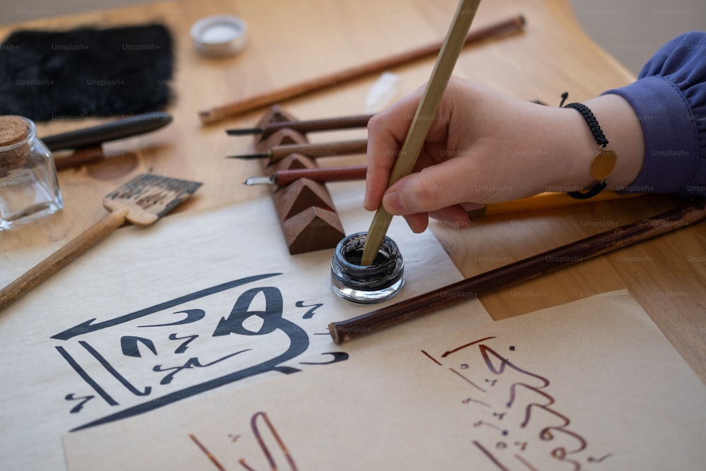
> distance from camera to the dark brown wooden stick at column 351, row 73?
Around 73.9 cm.
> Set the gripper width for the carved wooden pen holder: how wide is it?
The carved wooden pen holder: about 3.3 cm.
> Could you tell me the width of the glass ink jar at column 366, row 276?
Approximately 4.3 cm.
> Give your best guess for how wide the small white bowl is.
About 4.5 cm.
